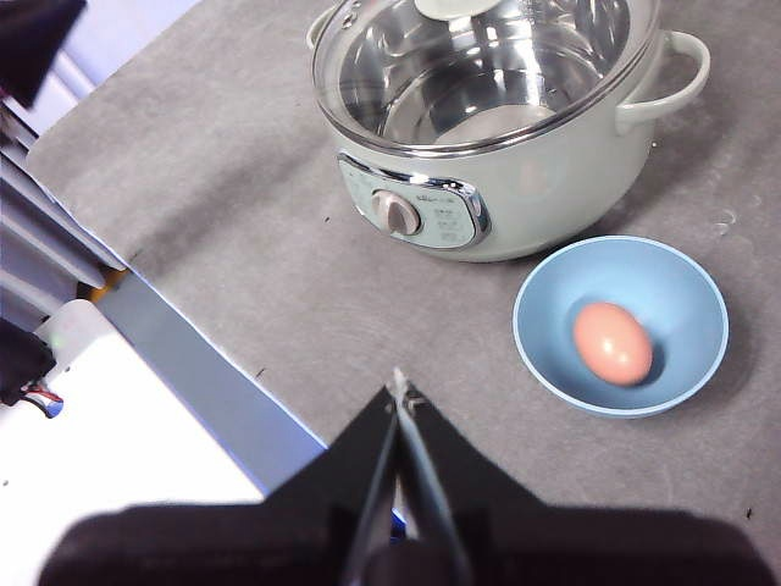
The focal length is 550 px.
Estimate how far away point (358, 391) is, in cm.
41.8
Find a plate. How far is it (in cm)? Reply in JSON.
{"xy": [549, 294], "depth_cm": 37.3}
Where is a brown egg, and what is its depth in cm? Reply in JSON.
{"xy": [611, 343], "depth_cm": 34.4}
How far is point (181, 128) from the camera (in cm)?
66.3
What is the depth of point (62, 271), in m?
1.625
